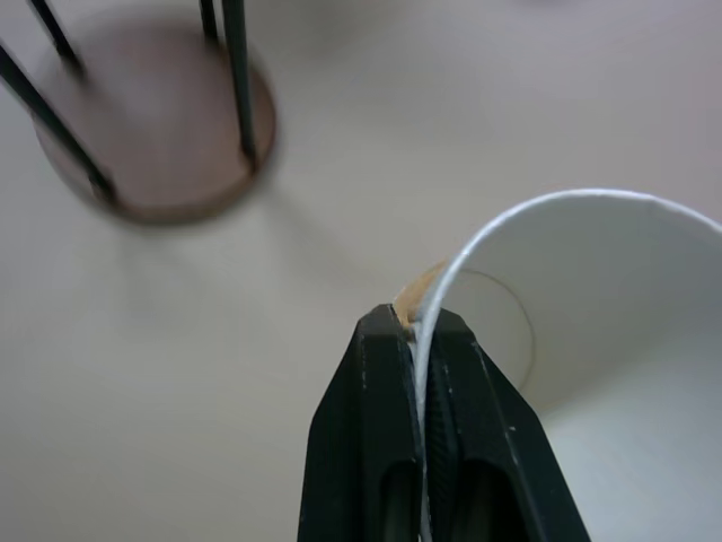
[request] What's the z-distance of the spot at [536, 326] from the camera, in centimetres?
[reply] It's roughly 13.1 centimetres from the lens.
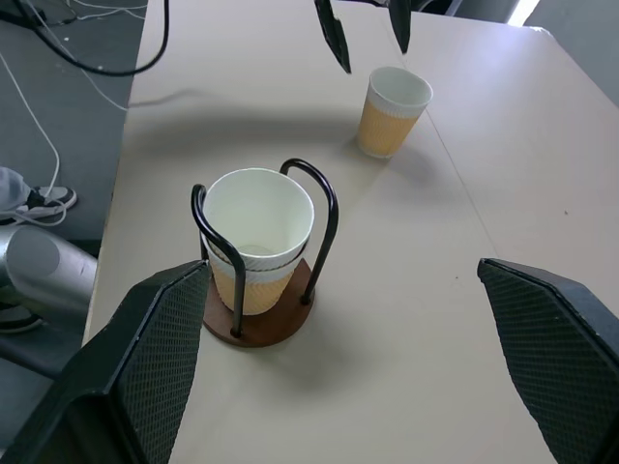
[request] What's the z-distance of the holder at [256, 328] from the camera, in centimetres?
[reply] It's roughly 30.3 centimetres from the lens.
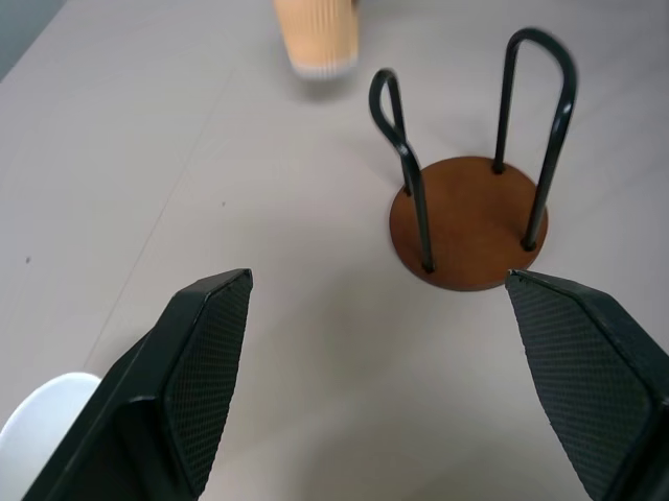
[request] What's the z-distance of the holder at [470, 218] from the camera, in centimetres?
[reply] It's roughly 28.0 centimetres from the lens.
